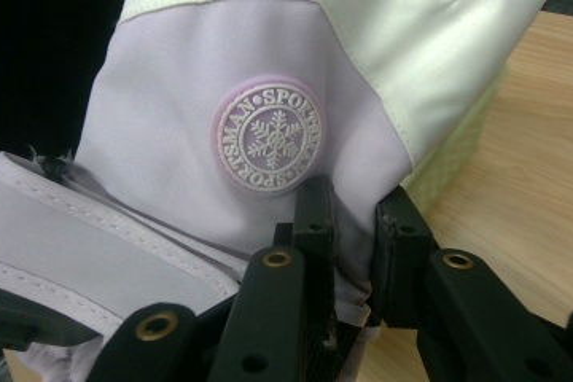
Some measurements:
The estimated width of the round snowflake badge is 28 mm.
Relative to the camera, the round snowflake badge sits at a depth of 90 mm.
